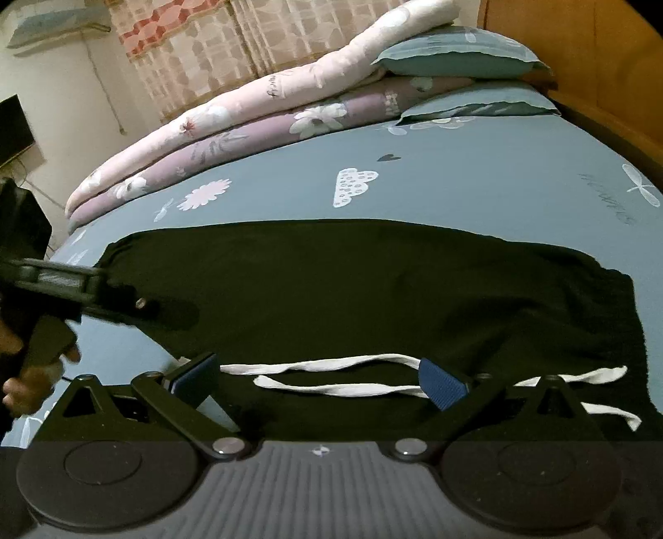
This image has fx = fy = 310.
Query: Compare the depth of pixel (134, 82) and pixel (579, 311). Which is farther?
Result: pixel (134, 82)
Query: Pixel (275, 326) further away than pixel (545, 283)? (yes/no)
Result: Yes.
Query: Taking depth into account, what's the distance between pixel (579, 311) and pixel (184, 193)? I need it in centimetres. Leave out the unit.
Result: 88.2
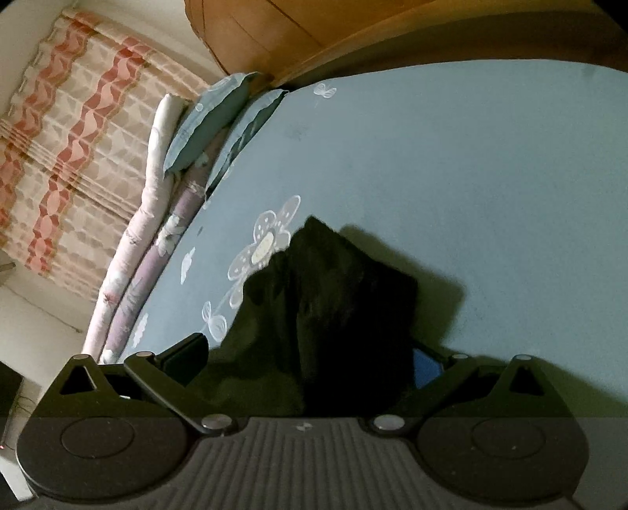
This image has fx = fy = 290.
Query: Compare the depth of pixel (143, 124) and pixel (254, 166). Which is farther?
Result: pixel (143, 124)
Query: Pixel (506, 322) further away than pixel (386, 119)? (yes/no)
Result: No.
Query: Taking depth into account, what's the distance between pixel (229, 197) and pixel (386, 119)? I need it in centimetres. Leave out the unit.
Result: 46.2
